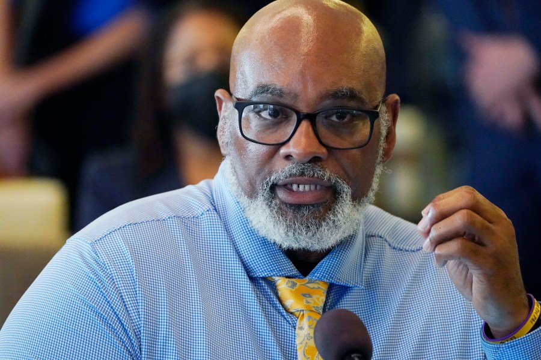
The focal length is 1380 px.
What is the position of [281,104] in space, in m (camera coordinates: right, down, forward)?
(0.03, -0.18, 3.33)

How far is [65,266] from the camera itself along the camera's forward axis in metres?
3.12

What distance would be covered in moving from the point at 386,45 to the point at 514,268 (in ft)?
13.0

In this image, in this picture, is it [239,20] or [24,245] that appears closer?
[24,245]

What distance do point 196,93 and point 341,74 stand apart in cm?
359

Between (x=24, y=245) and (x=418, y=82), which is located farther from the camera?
(x=418, y=82)

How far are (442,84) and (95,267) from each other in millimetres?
4255

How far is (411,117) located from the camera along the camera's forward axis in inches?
279

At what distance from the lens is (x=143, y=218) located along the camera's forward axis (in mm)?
3418

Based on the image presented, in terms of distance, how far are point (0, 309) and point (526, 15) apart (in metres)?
3.78

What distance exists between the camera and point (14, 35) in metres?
6.67

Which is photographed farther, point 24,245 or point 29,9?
point 29,9

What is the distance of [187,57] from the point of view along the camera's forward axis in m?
6.97

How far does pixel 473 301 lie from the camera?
3.22 metres

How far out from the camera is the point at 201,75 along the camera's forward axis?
6.92 meters

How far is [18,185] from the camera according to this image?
678 cm

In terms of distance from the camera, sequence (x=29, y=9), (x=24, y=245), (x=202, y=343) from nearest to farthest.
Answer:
(x=202, y=343) → (x=24, y=245) → (x=29, y=9)

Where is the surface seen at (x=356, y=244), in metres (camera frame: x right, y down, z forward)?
(0.23, 0.17, 3.62)

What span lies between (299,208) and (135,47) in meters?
3.84

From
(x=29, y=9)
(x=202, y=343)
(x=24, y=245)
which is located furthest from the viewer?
(x=29, y=9)

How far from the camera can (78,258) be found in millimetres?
3131

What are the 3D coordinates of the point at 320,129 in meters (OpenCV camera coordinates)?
(0.12, -0.12, 3.32)

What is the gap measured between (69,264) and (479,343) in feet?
3.47
